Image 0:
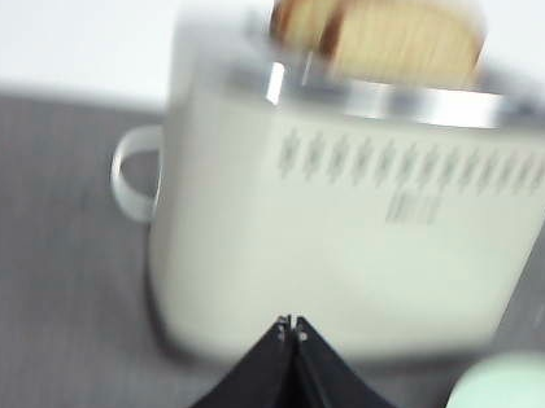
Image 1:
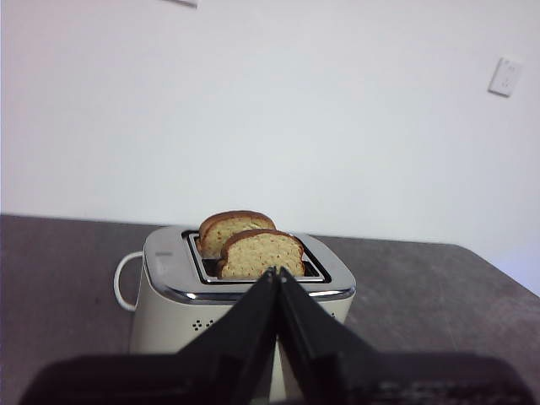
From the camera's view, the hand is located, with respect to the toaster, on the right.
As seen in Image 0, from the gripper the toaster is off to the right.
